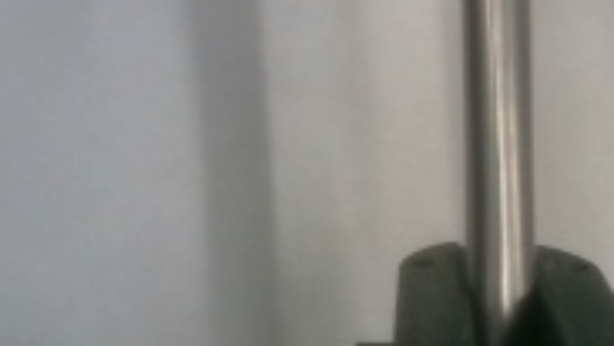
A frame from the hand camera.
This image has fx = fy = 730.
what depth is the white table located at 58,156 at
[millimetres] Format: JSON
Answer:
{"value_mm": 126}
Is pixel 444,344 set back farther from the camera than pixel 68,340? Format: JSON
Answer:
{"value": false}
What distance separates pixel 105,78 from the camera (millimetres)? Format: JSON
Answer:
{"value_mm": 132}
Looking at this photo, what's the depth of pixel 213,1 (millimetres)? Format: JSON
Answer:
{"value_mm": 143}
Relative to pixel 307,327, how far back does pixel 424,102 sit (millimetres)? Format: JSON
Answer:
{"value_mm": 22}
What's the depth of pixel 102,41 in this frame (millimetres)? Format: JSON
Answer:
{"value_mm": 134}
